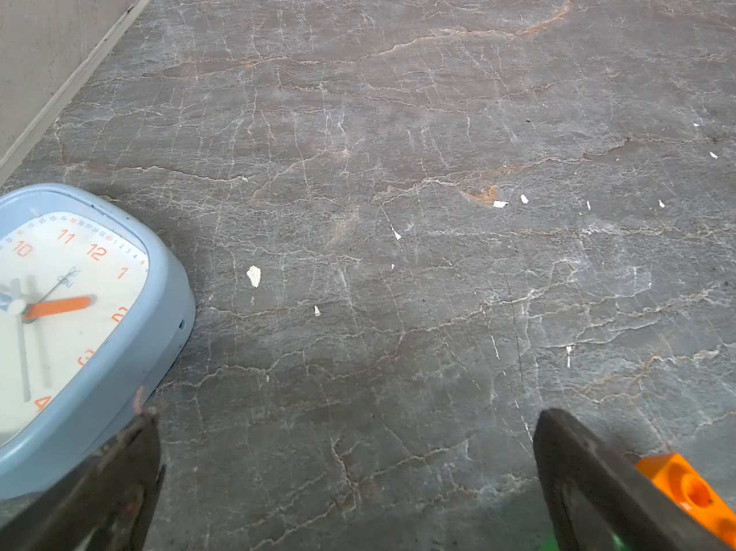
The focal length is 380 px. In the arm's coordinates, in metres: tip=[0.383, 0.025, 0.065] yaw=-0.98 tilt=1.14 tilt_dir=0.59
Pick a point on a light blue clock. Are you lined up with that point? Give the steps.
Light blue clock: pixel (1, 336)
Going straight down, the gripper lands at: (351, 473)
Offset right in the image ~ -0.124 m
Offset up in the image ~ 0.035 m
Image right, in the arm's axes = (cos(yaw), sin(yaw)) = (cos(-0.98), sin(-0.98)) = (0.557, -0.830)
Image up, in the arm's axes = (-sin(yaw), cos(yaw)) = (0.830, 0.557)
Move = offset right * image right + offset up * image up = -0.124 * (0.557, -0.830) + 0.035 * (0.830, 0.557) = (-0.040, 0.122) m
New position = tip + move = (0.383, 0.025) + (-0.040, 0.122) = (0.343, 0.147) m
Length of the move = sqrt((-0.040)**2 + 0.122**2) = 0.128 m
Lined up (within 0.02 m)? 0.128 >= 0.02, so no
